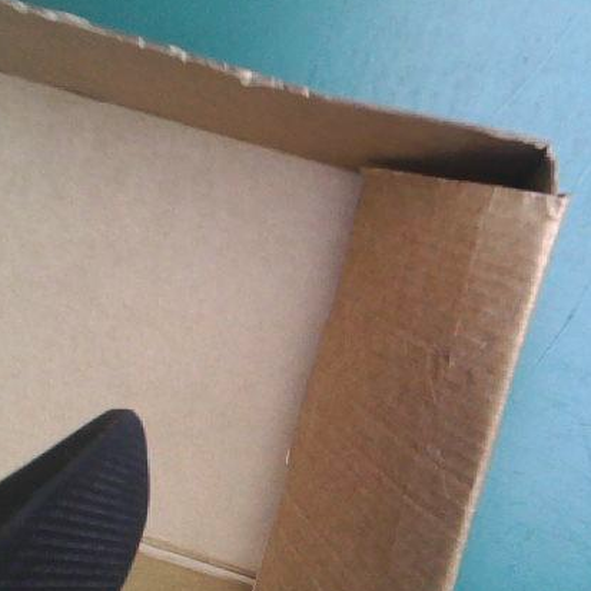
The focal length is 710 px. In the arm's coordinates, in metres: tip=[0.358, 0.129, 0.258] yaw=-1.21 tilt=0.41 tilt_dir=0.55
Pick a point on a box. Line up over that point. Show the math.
Box: at (225, 252)
Where the gripper would land: (401, 395)
Gap right in the image ≈ -0.077 m
Gap up in the image ≈ 0.047 m
Image right, in the arm's axes = (cos(yaw), sin(yaw)) = (cos(-1.21), sin(-1.21)) = (0.353, -0.936)
Image up, in the arm's axes = (-sin(yaw), cos(yaw)) = (0.936, 0.353)
Move = gap right × image right + gap up × image up = -0.077 × (0.353, -0.936) + 0.047 × (0.936, 0.353) = (0.017, 0.089) m
New position = tip + move = (0.358, 0.129) + (0.017, 0.089) = (0.375, 0.218) m
Distance to move = √(0.017² + 0.089²) = 0.091 m
Already lined up (within 0.02 m)? 0.091 ≥ 0.02, so no
